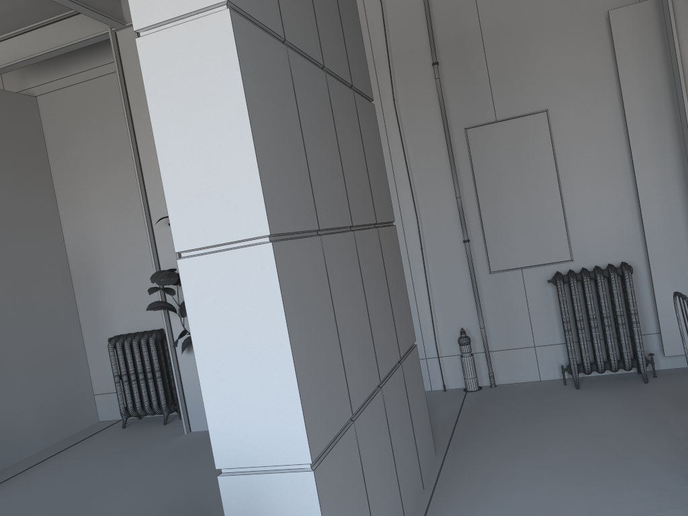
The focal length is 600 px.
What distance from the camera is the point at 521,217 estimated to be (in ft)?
17.3

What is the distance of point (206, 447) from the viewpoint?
16.9 ft

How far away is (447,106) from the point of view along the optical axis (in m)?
5.40

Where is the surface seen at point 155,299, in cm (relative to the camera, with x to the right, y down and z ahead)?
(-205, 46, 648)

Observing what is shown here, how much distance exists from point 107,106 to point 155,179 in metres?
1.47

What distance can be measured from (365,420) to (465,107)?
350 cm

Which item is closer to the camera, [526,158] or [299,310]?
[299,310]

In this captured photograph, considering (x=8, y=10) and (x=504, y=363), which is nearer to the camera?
(x=504, y=363)

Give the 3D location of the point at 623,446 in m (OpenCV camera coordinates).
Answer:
(1.73, 1.16, 3.67)

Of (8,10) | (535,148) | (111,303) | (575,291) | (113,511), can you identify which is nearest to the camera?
(113,511)

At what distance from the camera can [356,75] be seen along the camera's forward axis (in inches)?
143

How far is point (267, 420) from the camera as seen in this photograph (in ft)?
7.01

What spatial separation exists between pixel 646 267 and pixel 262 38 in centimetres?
407

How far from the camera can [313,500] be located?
2112mm

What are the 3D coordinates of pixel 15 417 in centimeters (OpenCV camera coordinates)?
(-320, 156, 581)

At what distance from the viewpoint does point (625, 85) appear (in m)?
4.81

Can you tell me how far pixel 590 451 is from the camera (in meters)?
3.69

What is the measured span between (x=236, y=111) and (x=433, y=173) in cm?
362

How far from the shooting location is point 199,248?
2171mm

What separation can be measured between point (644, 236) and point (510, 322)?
133 centimetres

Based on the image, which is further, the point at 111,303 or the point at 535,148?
the point at 111,303

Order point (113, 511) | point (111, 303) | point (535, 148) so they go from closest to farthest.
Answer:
1. point (113, 511)
2. point (535, 148)
3. point (111, 303)

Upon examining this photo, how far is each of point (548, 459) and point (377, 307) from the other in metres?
1.51
